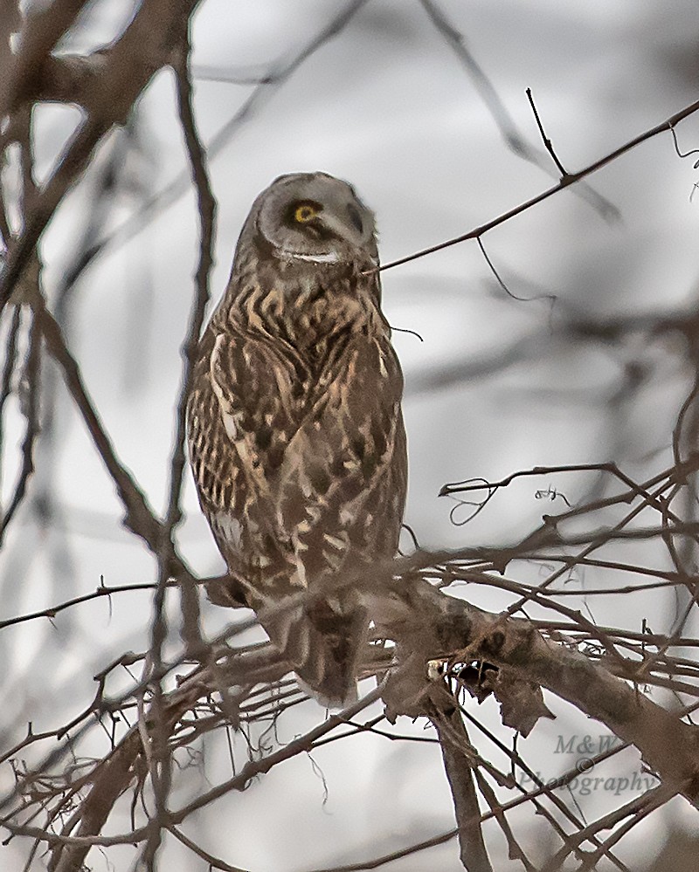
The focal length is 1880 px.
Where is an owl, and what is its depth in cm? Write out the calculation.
Pixel: (301, 426)
Endpoints: (301, 173), (323, 701)
Size in the image = sqrt((323 - 301)^2 + (701 - 173)^2) = 528 px
Physical size: about 35.0 cm
Distance = focal length * physical size / size in the image = 1880 * 35.0 / 528 = 124.6 cm
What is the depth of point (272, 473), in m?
1.221
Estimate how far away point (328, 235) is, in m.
1.406
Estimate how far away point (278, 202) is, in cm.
143.3
